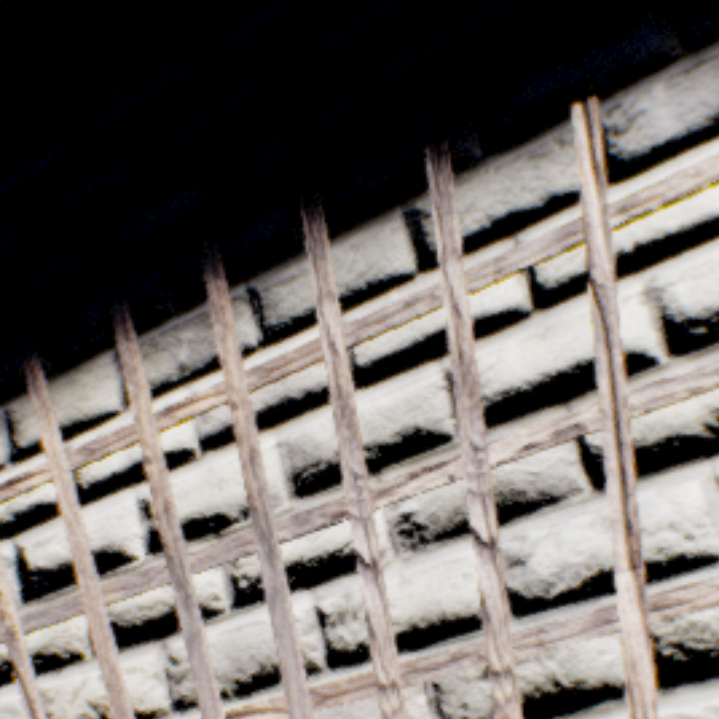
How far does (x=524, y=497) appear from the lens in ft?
3.33

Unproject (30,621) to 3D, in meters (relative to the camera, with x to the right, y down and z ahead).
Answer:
(-0.51, 0.41, 1.29)

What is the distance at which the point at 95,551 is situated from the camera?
1.29 m

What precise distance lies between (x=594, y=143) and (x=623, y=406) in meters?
0.33

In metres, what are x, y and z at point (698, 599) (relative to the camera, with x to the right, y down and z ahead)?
(0.36, 0.26, 0.87)

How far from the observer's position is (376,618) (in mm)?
1019

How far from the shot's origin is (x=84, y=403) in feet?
4.56

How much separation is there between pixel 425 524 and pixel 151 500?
1.47ft

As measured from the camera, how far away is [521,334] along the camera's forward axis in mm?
1083

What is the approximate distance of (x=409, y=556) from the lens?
1.06m

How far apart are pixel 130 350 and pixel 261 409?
25 cm

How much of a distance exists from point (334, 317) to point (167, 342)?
1.01ft

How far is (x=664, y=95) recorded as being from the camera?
110 cm

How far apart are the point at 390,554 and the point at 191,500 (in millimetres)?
333

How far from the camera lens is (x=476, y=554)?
38.9 inches

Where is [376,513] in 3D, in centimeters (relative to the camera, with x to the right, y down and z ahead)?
(2, 20, 110)

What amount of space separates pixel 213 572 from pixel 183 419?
0.76 ft

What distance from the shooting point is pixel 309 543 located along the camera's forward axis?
113 centimetres
